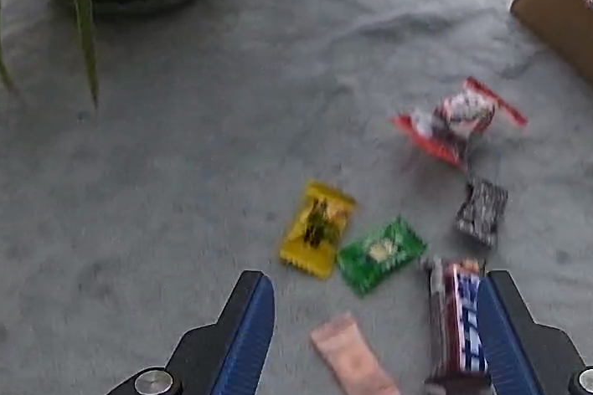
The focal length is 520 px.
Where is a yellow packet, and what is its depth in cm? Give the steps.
Pixel: (317, 228)
Edges: (302, 272), (331, 185)
Span in the image = sqrt((331 - 302)^2 + (272 - 185)^2) = 92 px
Physical span: about 4.8 cm
Distance = focal length * physical span / span in the image = 520 * 4.8 / 92 = 27.1 cm
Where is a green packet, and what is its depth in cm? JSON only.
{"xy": [382, 253], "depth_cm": 26.0}
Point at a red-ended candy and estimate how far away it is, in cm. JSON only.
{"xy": [459, 118], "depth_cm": 30.3}
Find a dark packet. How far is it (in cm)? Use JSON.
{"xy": [482, 212], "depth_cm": 29.1}
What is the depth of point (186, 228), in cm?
24.1
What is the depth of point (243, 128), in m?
0.288
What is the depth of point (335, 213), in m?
0.263
